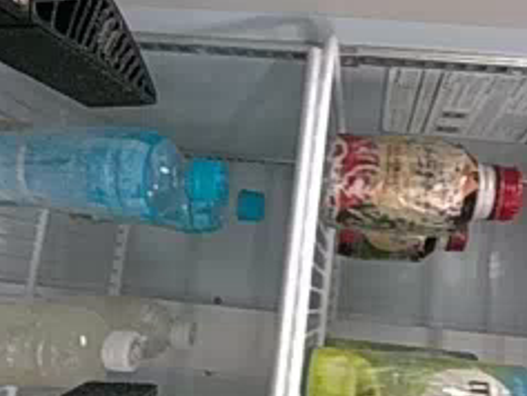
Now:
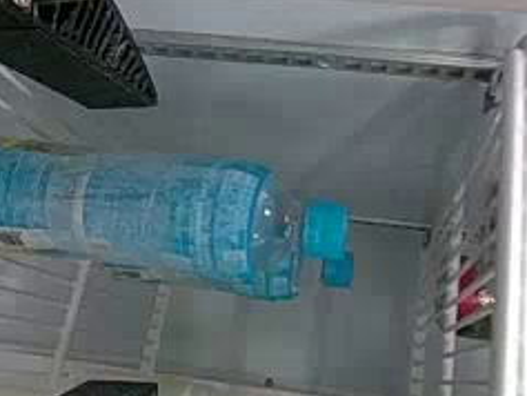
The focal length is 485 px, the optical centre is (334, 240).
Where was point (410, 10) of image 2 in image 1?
[245, 15]
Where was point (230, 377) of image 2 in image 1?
[185, 297]
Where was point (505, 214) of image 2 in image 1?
[298, 171]
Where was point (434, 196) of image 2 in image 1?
hidden
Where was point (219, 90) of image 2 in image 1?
hidden
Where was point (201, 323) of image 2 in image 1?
[158, 254]
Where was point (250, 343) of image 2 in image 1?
[200, 269]
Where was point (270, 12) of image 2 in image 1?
[146, 16]
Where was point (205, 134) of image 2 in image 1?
hidden
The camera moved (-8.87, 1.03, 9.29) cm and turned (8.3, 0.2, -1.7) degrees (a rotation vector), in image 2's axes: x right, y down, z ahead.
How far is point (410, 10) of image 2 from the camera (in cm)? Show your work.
In image 1: (245, 15)
Lens distortion: small
Without the rotation = (245, 15) rotated by (-8.3, -0.2, 1.7) degrees = (253, 93)
Shift in x = 253 - 410 = -157 px
Pixels from centre = 253 - 334 = -81 px
Depth = (focal length × move right - pixels from centre × move ahead) / shift = (485 × (-8.87) - (-81) × 9.29) / (-157) = (-4301.95 - (-752.49)) / (-157) = -3549.46 / (-157) = 22.6 cm
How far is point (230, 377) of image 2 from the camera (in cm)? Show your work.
In image 1: (185, 297)
Lens distortion: small
Without the rotation = (185, 297) rotated by (-8.3, -0.2, 1.7) degrees = (176, 365)
Shift in x = 176 - 230 = -54 px
Pixels from centre = 176 - 334 = -158 px
Depth = (focal length × move right - pixels from centre × move ahead) / shift = (485 × (-8.87) - (-158) × 9.29) / (-54) = (-4301.95 - (-1467.82)) / (-54) = -2834.13 / (-54) = 52.5 cm
